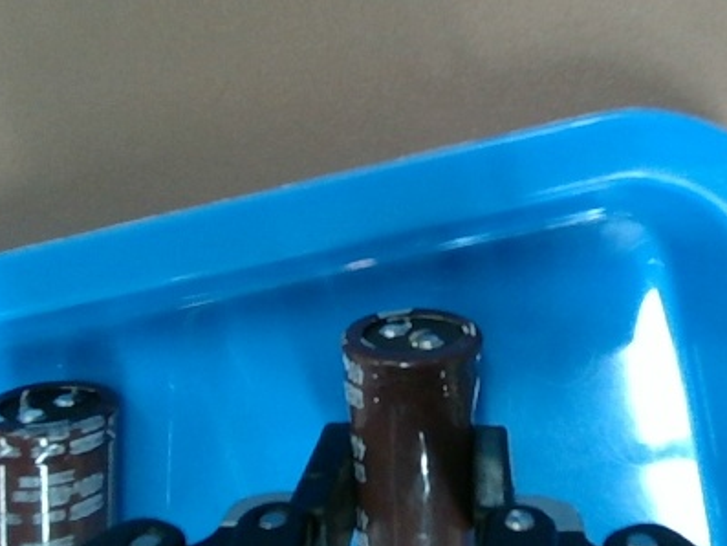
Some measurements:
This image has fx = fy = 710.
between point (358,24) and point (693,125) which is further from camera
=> point (358,24)
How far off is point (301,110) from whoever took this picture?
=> roughly 0.170 metres
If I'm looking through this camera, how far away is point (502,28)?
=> roughly 0.156 metres
